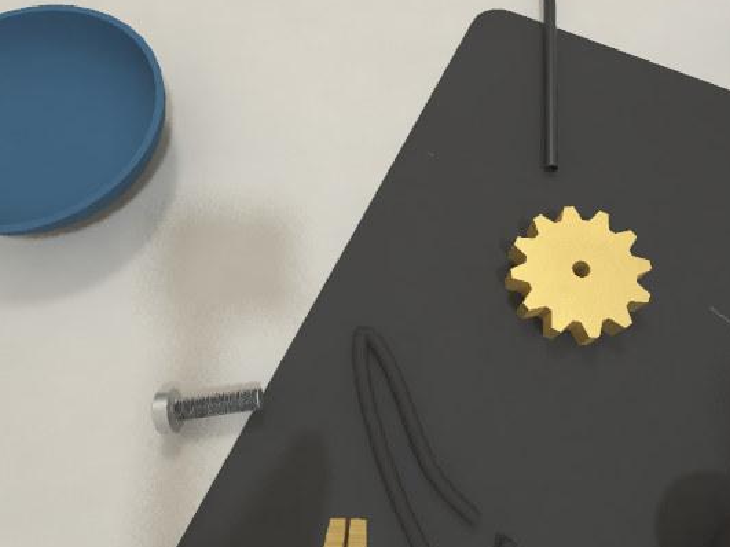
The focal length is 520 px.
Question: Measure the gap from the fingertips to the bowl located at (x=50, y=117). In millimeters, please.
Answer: Roughly 216 mm.

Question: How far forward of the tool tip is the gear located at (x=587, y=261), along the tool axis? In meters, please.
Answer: Roughly 0.096 m.

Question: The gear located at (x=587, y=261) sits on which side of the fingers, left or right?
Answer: Right.

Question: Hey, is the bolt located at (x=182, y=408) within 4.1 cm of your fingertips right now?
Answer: No.

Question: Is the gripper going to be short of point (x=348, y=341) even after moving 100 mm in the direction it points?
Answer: No.

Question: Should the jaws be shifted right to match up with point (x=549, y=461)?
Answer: Yes.

